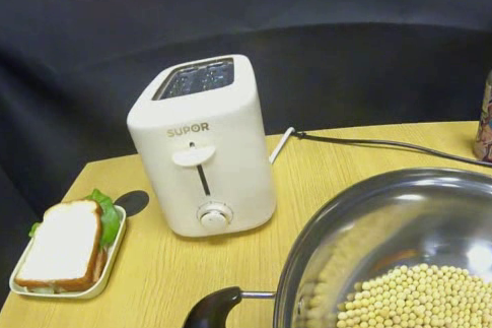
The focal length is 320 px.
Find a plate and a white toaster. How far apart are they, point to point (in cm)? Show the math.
Plate: at (83, 294), depth ≈ 27.3 cm
White toaster: at (205, 143), depth ≈ 25.9 cm
Gap in the image plane ≈ 19.8 cm
Depth gap = 27.3 − 25.9 = 1.4 cm
Total distance = √(gap in the image plane² + depth gap²) = √(19.8² + 1.4²) = 19.8 cm
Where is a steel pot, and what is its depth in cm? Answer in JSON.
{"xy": [469, 231], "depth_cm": 21.8}
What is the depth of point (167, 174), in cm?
27.8
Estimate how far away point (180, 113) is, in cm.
24.8
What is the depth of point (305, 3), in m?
0.435
